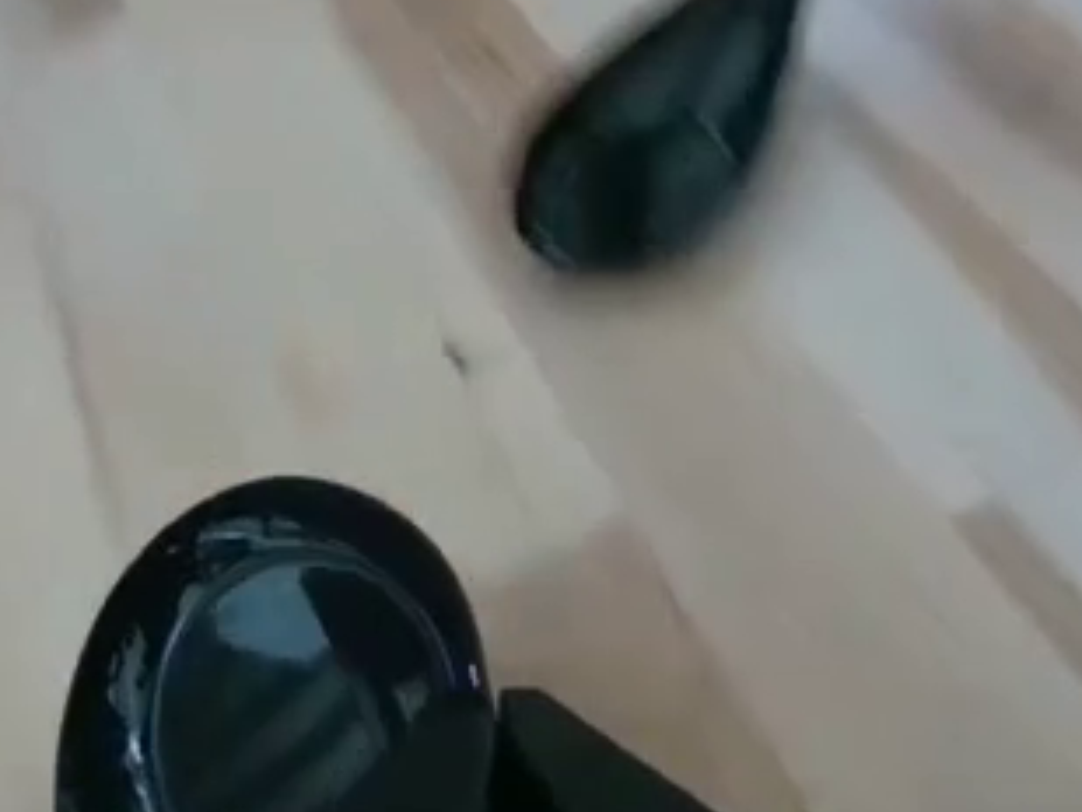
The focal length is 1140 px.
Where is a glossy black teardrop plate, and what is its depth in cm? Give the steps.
Location: (646, 148)
Edge pixels: (545, 256), (800, 1)
Apparent size = sqrt((800 - 545)^2 + (256 - 1)^2) = 361 px
Actual size: about 7.2 cm
Depth = focal length * actual size / apparent size = 1140 * 7.2 / 361 = 22.7 cm
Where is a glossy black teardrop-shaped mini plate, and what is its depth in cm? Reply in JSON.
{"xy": [288, 628], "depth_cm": 12.4}
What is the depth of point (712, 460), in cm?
20.1
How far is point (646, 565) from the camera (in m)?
0.194
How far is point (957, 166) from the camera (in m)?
0.222
